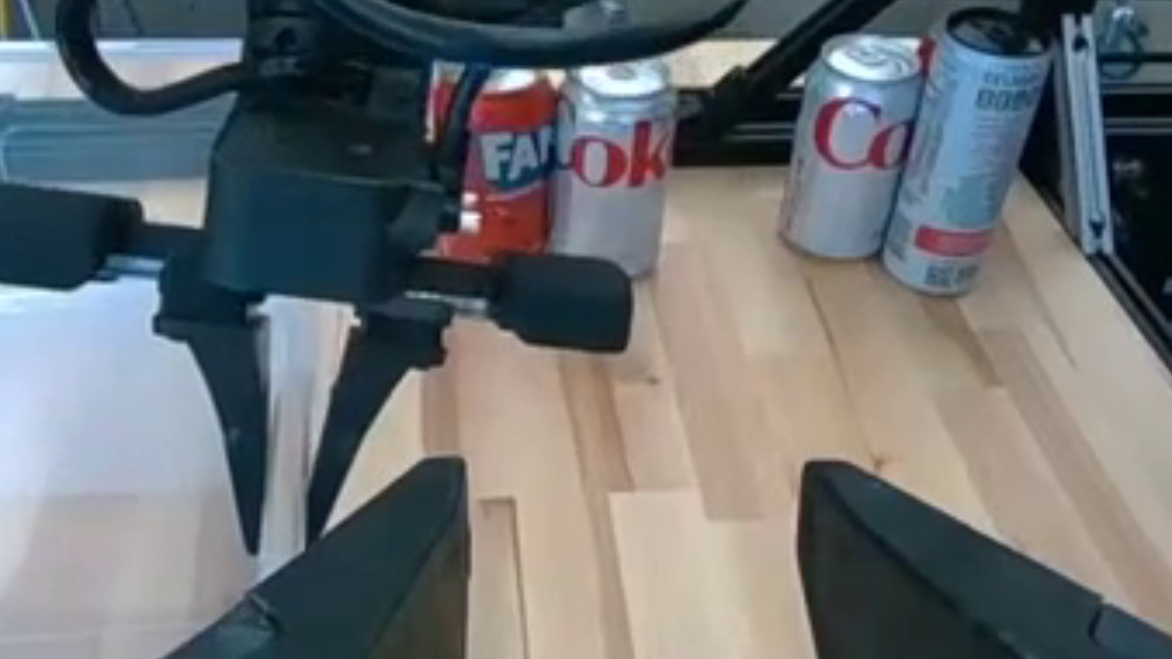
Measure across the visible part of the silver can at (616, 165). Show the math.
Actual span ≈ 5.9 cm
Opposite edges: (561, 159), (667, 172)
Span in the image = √((667 - 561)² + (172 - 159)²) = 107 px
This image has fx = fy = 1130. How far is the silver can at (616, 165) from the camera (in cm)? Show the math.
Depth = focal length · actual span / span in the image = 1130 · 5.9 / 107 = 62.3 cm
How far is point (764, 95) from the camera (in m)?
0.740
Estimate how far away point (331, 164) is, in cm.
27.2
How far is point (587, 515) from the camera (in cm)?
52.3
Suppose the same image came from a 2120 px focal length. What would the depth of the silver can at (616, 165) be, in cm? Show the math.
Depth = focal length · actual span / span in the image = 2120 · 5.9 / 107 = 116.9 cm
